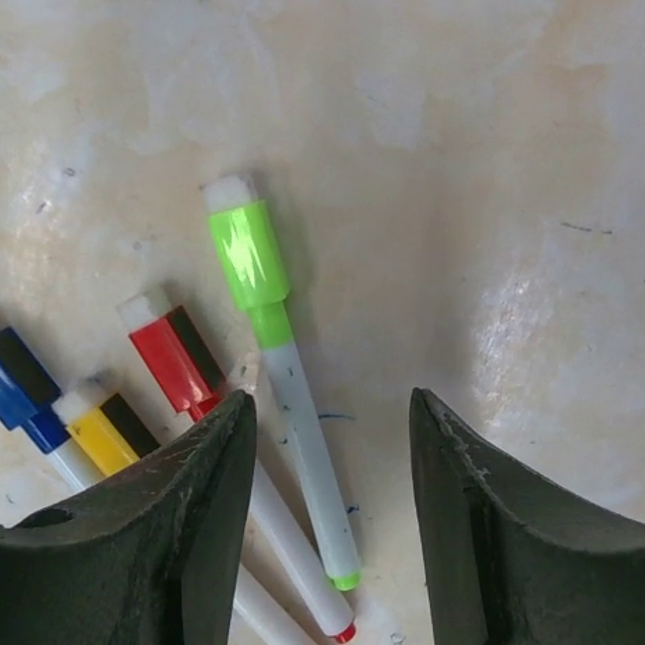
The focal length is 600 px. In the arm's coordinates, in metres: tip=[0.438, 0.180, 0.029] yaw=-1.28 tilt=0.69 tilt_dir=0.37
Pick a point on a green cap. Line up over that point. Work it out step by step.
Green cap: pixel (239, 228)
Going straight down, the gripper lands at: (335, 392)
Error right in the picture ≈ -0.022 m
Error up in the picture ≈ 0.043 m
Picture right, in the arm's axes = (cos(yaw), sin(yaw)) = (cos(-1.28), sin(-1.28)) = (0.287, -0.958)
Picture up, in the arm's axes = (-sin(yaw), cos(yaw)) = (0.958, 0.287)
Move = error right × picture right + error up × picture up = -0.022 × (0.287, -0.958) + 0.043 × (0.958, 0.287) = (0.035, 0.033) m
Goal = tip + move = (0.438, 0.180) + (0.035, 0.033) = (0.473, 0.213) m
Distance to move = √(0.035² + 0.033²) = 0.048 m
Lined up before moving (within 0.02 m)? 0.048 ≥ 0.02, so no
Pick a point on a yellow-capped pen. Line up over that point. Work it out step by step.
Yellow-capped pen: pixel (104, 427)
Going straight down, the gripper lands at: (335, 392)
Error right in the picture ≈ -0.057 m
Error up in the picture ≈ -0.007 m
Picture right, in the arm's axes = (cos(yaw), sin(yaw)) = (cos(-1.28), sin(-1.28)) = (0.287, -0.958)
Picture up, in the arm's axes = (-sin(yaw), cos(yaw)) = (0.958, 0.287)
Move = error right × picture right + error up × picture up = -0.057 × (0.287, -0.958) + (-0.007) × (0.958, 0.287) = (-0.023, 0.053) m
Goal = tip + move = (0.438, 0.180) + (-0.023, 0.053) = (0.415, 0.233) m
Distance to move = √((-0.023)² + 0.053²) = 0.058 m
Lined up before moving (within 0.02 m)? 0.058 ≥ 0.02, so no
